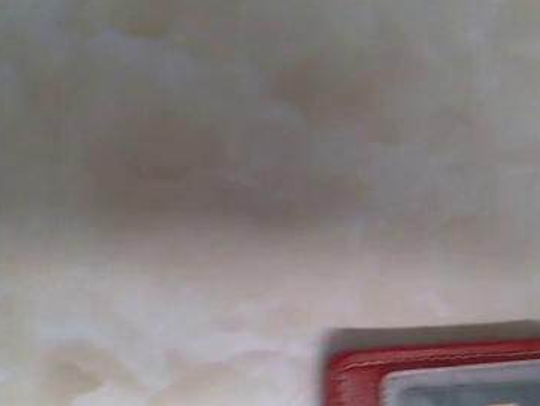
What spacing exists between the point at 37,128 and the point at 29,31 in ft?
0.064

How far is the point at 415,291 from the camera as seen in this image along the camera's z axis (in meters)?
0.147

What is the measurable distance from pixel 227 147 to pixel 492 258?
7.2 cm

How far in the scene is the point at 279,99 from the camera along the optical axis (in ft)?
0.447

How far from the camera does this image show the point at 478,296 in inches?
5.91

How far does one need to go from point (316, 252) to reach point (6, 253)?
0.229ft

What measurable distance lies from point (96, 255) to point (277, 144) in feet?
0.156

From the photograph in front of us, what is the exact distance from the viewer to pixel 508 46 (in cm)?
14.6

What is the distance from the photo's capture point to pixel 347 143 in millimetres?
140

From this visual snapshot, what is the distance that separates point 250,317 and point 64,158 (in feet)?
0.180

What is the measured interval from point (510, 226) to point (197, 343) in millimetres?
83

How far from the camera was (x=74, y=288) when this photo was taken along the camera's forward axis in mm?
130

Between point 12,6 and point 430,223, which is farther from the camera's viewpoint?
point 430,223

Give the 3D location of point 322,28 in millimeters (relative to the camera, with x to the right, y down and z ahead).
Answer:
(12, -38, 137)

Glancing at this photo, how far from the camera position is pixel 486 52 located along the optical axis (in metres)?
0.145

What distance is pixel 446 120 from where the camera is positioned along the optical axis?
0.144 meters

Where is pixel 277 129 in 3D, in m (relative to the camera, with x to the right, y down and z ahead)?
(0.002, -0.016, 0.137)

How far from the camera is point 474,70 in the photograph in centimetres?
14.5

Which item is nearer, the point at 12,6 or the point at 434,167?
the point at 12,6

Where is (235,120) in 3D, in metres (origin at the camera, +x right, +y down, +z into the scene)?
(-0.008, -0.018, 0.135)
